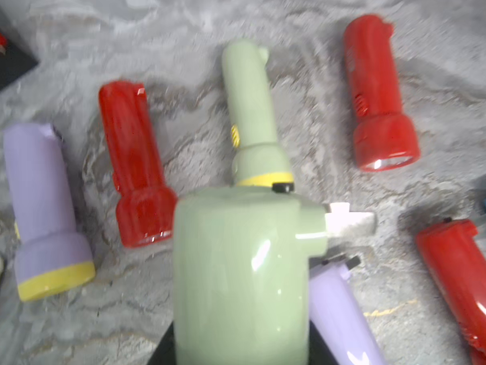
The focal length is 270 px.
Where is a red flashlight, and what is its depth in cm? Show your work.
Location: (385, 133)
Endpoints: (357, 18), (390, 168)
Apparent span = sqrt((390 - 357)**2 + (168 - 18)**2) = 154 px
Actual span ~ 12.2 cm
Depth = focal length * actual span / apparent span = 270 * 12.2 / 154 = 21.4 cm
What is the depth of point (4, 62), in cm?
22.0
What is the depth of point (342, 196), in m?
0.233
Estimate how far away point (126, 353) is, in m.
0.210
